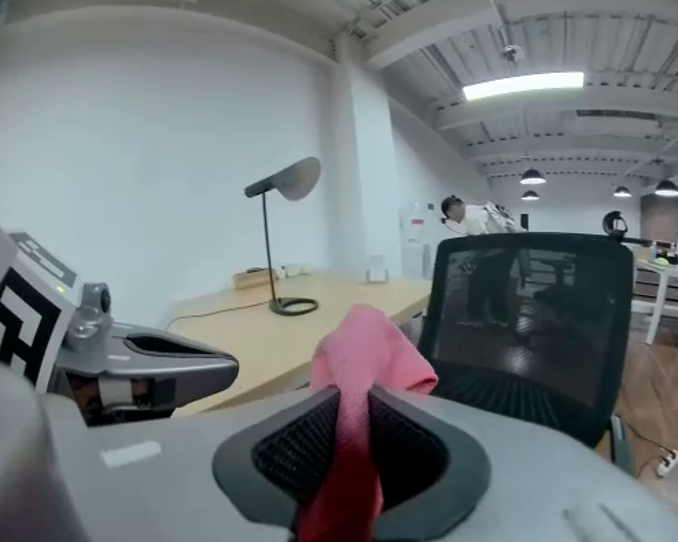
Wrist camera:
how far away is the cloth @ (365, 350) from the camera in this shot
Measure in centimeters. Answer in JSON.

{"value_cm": 11.3}

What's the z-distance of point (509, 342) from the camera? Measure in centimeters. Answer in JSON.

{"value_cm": 36.4}

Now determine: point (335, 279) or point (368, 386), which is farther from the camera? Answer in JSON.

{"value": "point (335, 279)"}

